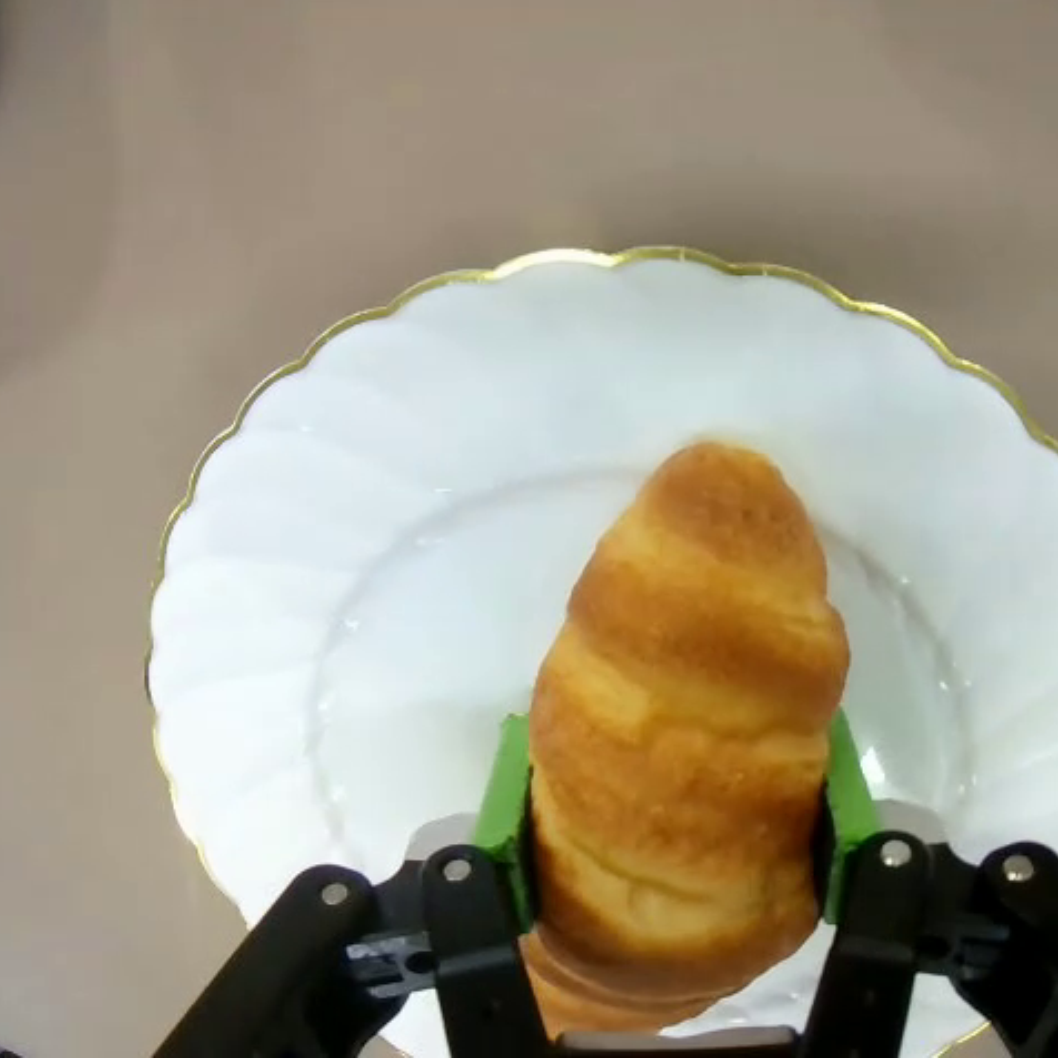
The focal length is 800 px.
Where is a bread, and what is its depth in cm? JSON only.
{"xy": [692, 674], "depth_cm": 12.0}
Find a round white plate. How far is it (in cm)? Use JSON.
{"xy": [381, 536], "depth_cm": 14.8}
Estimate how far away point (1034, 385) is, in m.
0.13
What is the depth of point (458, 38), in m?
0.13
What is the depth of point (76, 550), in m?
0.17
